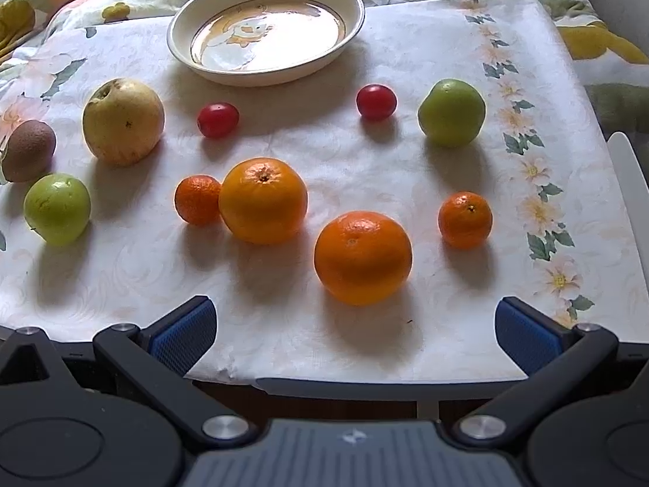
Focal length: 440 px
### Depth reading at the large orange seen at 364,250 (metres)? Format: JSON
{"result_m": 0.239}

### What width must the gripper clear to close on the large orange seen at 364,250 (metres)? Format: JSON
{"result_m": 0.056}

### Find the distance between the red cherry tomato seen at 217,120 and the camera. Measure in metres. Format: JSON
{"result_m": 0.330}

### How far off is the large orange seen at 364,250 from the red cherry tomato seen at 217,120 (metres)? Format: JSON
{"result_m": 0.170}

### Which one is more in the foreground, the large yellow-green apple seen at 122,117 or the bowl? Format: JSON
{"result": "large yellow-green apple"}

